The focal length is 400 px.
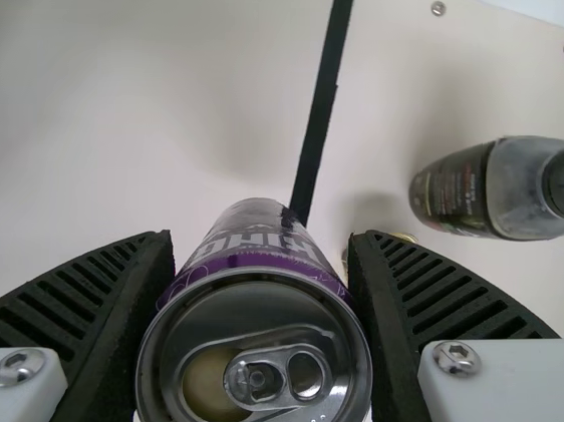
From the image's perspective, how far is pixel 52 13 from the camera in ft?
1.070

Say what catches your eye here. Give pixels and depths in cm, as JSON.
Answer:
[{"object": "can", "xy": [260, 262], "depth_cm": 9.1}]

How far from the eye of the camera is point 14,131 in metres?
0.321

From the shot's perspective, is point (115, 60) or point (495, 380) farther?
point (115, 60)

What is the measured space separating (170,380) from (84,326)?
22mm

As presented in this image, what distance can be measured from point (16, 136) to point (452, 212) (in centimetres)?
34.6

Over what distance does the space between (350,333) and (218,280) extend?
32 millimetres

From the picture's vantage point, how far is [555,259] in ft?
1.225

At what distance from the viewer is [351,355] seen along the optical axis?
3.48 inches

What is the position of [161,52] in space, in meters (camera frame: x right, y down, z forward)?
(-0.102, -0.134, 0.335)

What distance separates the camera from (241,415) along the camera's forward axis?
8.6 centimetres

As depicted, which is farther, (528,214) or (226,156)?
(226,156)

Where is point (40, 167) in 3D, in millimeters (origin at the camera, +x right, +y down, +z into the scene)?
(-196, -35, 323)

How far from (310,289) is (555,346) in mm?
47

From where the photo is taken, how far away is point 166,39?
33.5cm

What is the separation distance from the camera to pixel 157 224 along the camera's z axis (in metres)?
0.332

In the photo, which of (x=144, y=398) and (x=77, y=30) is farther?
(x=77, y=30)

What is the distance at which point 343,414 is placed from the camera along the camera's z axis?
8.7 centimetres
